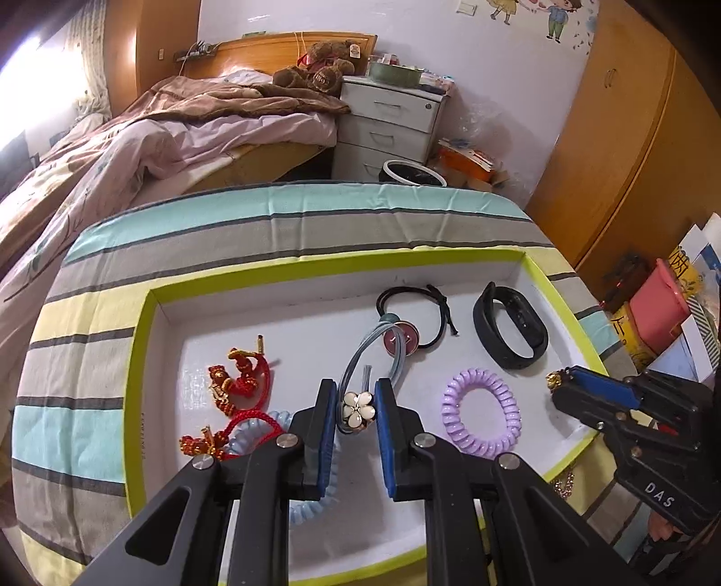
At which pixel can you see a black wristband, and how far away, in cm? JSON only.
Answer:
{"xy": [509, 325], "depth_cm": 18.9}

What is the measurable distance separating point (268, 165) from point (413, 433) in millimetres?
899

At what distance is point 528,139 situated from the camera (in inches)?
40.39

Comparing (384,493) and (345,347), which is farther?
(345,347)

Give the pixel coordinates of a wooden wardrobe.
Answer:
[631,149]

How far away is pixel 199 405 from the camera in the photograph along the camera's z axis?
124mm

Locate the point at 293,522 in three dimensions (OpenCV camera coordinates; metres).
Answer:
(-0.029, 0.092, 0.095)

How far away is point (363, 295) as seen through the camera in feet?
0.600

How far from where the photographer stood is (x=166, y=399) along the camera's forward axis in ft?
0.393

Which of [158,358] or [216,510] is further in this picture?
[158,358]

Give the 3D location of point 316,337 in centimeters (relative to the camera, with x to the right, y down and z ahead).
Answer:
(-2.4, 1.3, 16.0)

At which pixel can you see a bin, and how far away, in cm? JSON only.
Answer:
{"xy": [412, 173], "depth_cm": 98.6}

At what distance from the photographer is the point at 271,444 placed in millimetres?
77

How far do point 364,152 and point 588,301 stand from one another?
3.486 feet

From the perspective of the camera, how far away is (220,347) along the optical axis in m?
0.146

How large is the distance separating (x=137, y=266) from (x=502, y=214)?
401 mm

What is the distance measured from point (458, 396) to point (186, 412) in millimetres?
149

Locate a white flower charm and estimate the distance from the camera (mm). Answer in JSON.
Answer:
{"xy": [358, 409], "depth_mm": 120}

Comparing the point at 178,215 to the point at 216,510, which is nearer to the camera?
the point at 216,510

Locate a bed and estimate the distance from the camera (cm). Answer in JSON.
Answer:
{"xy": [180, 131], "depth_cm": 47.2}

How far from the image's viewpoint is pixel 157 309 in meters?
0.131

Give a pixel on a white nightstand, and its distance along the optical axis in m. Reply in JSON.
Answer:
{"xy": [387, 121], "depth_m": 0.888}

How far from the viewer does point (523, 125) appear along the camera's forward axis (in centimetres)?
98.7
